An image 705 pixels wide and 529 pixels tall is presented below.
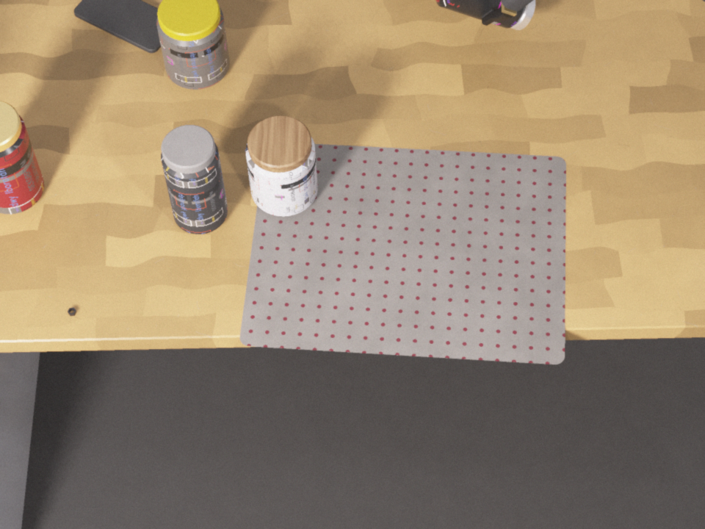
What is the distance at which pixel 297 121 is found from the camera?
75.42 inches

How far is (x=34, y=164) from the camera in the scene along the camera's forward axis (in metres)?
1.949

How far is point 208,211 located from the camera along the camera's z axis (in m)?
1.920

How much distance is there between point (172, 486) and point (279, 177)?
1.037 m

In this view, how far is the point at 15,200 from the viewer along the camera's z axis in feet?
6.418

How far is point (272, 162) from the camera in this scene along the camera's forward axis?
1884mm

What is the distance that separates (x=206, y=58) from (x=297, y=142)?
220 millimetres

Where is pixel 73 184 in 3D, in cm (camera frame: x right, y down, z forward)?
(-36.8, -10.6, 201.0)

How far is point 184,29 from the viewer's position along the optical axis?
6.535 ft

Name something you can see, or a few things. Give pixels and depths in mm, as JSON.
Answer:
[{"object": "jar", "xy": [282, 165], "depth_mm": 1882}]

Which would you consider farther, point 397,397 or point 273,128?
point 397,397

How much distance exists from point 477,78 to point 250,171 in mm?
368

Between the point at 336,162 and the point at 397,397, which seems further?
the point at 397,397

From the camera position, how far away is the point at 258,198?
1.958 m

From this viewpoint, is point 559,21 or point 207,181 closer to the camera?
point 207,181

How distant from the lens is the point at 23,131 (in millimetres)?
1895

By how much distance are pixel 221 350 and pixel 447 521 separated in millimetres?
546

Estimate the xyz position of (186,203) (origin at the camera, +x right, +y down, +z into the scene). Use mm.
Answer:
(-206, -75, 1899)
